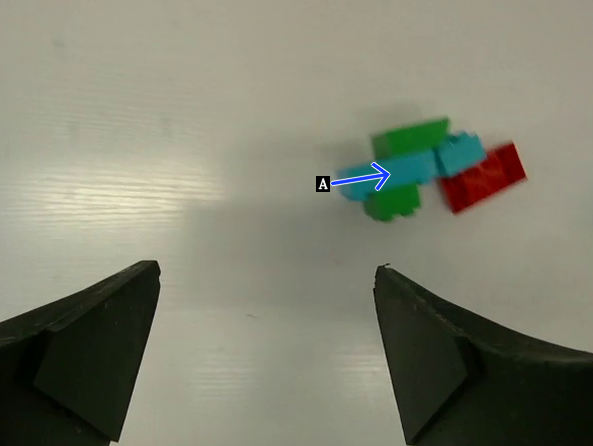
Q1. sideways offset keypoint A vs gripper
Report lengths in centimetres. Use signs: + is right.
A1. 8

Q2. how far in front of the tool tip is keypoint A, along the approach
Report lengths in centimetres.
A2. 12

